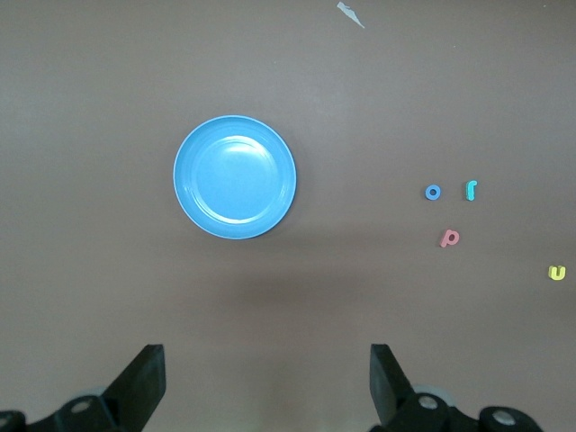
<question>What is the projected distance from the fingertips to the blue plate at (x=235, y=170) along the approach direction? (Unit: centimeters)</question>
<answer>About 42.1 cm.</answer>
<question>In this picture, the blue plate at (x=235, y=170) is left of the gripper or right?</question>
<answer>Left.</answer>
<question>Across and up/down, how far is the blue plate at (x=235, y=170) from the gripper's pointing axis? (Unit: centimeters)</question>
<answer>Left: 8.2 cm and up: 10.7 cm.</answer>
